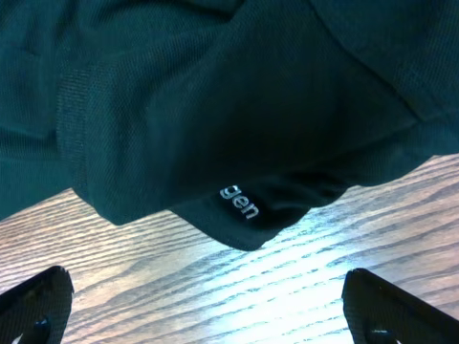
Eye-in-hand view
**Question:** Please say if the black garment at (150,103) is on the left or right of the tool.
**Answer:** left

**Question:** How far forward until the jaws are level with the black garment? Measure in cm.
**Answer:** 5.1 centimetres

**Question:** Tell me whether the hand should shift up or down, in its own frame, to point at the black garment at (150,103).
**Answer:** up

